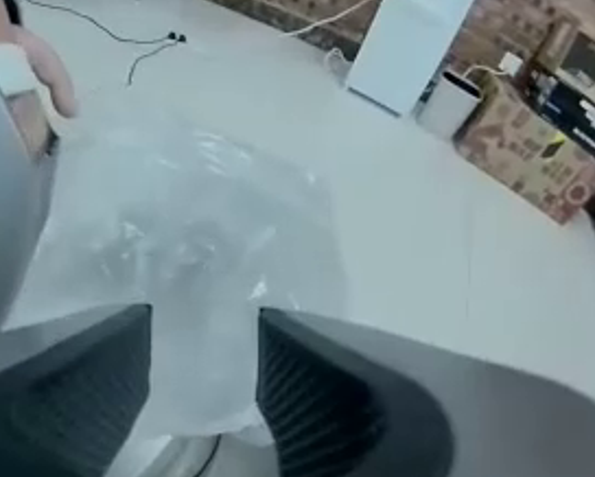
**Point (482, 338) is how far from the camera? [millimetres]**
779 mm.

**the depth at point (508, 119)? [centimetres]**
That's 119 cm.

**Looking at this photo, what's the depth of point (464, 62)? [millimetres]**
Point (464, 62) sits about 1458 mm away.

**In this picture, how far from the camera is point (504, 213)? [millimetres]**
It's about 1199 mm away.

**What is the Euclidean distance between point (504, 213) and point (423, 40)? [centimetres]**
I'd say 70 cm.

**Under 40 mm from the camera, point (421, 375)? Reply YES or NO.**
NO

